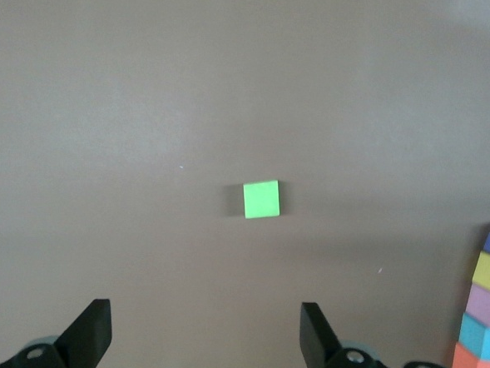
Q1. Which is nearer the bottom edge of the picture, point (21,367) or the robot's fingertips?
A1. Point (21,367) is nearer the bottom of the picture than the robot's fingertips.

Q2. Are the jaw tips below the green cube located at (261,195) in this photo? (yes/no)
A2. Yes.

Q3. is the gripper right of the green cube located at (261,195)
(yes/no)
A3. No

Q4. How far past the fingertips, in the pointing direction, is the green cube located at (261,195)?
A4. 39.9 centimeters ahead.

